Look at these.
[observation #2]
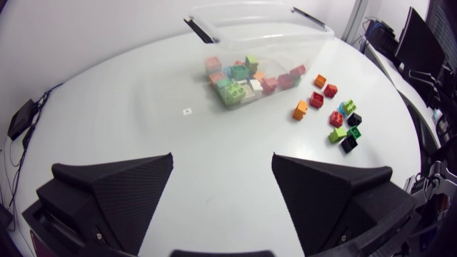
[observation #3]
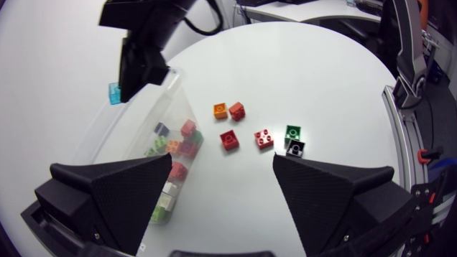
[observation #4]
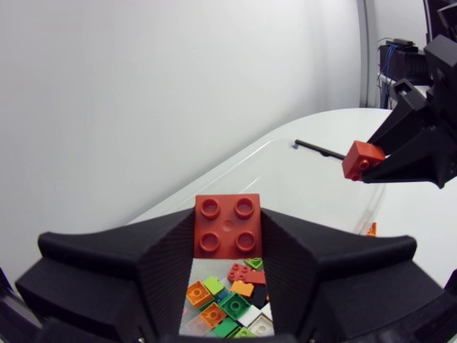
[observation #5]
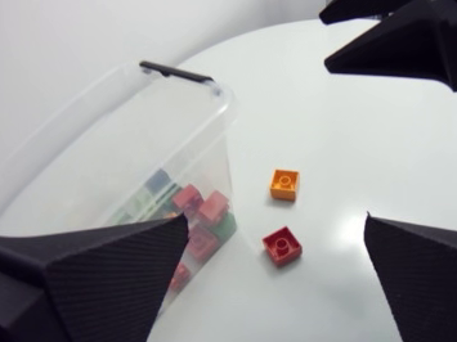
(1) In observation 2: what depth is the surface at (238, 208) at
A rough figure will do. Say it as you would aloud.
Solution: Nine inches.
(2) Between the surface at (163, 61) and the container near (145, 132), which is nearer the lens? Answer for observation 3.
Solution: The surface at (163, 61).
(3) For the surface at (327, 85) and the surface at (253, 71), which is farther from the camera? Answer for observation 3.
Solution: The surface at (253, 71).
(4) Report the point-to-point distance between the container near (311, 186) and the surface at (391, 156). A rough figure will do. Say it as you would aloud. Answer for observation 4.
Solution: Seven inches.
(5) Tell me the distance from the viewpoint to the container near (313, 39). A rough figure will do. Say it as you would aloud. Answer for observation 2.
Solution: Nine inches.
